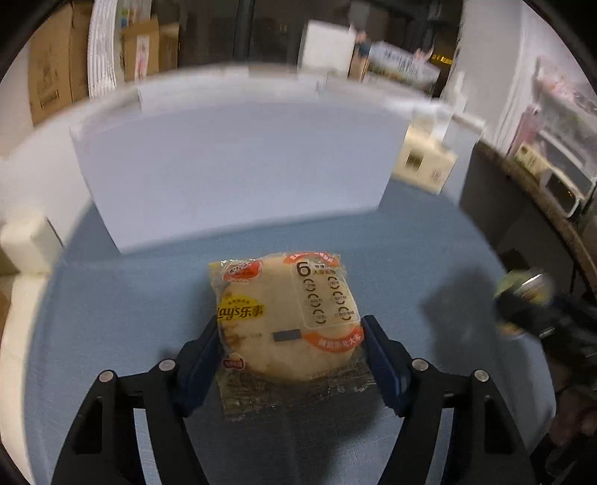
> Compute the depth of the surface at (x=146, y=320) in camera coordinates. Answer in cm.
Roughly 13.6 cm.
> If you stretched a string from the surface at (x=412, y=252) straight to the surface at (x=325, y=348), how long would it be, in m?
That's roughly 0.172 m.
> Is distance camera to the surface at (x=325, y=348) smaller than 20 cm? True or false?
true
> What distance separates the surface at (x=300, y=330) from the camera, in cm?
Approximately 9.8 cm.
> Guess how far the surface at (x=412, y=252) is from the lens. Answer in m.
I'd say 0.219 m.
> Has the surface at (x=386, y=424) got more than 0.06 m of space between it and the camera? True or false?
true
